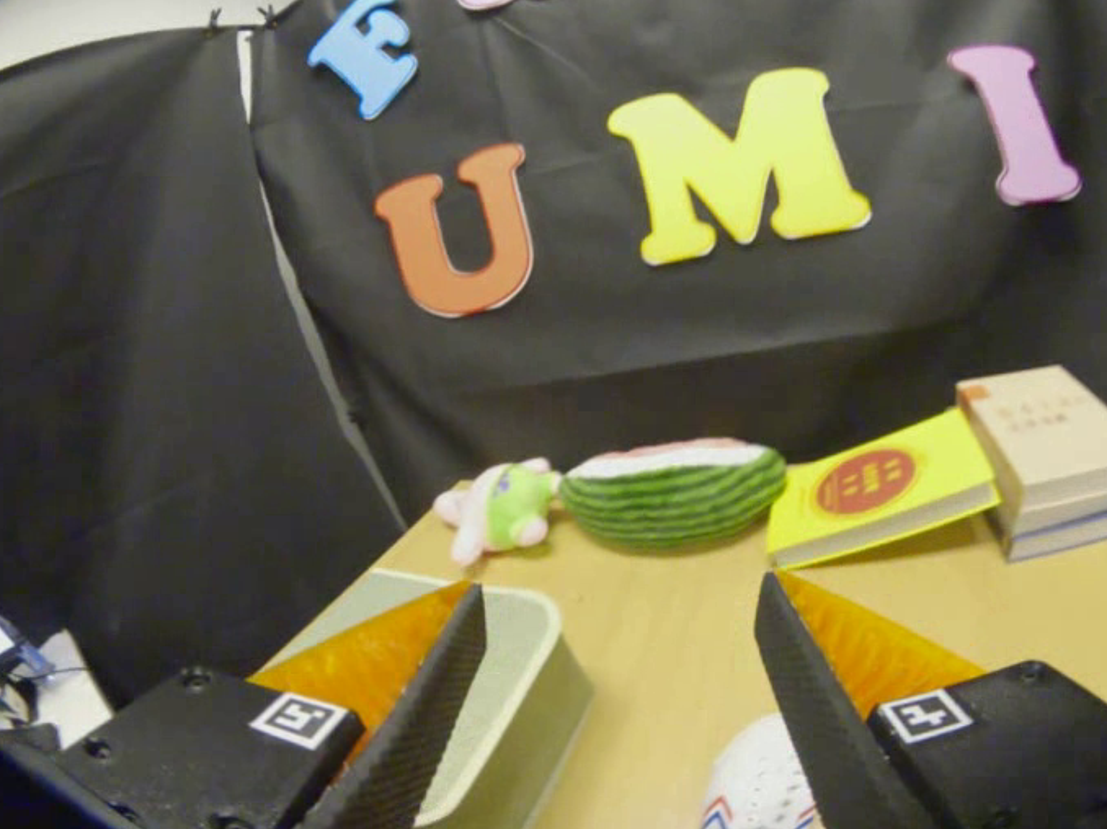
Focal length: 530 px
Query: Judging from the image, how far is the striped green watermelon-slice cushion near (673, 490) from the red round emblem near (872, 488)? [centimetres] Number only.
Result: 23.6
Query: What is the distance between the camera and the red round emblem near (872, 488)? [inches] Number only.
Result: 21.6
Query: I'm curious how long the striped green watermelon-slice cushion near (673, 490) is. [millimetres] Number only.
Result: 283
